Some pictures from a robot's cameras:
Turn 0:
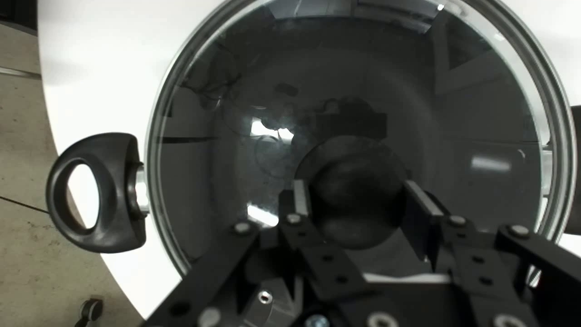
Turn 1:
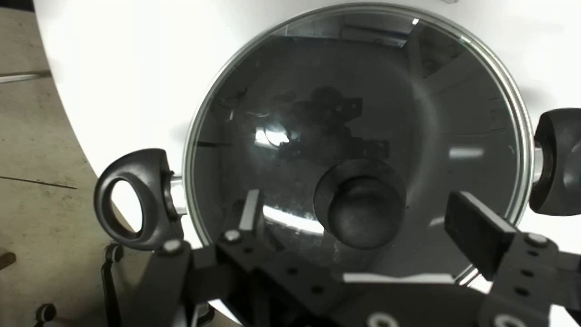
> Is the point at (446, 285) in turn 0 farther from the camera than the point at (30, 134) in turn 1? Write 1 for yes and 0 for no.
0
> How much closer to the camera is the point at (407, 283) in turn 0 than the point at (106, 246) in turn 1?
106.8 centimetres
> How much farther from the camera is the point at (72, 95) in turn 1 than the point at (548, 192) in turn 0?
13.8 centimetres
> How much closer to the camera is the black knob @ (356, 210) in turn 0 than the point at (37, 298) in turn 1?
109.2 centimetres
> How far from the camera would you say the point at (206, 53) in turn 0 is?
approximately 19.8 centimetres
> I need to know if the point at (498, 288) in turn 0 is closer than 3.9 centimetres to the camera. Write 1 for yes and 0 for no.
0
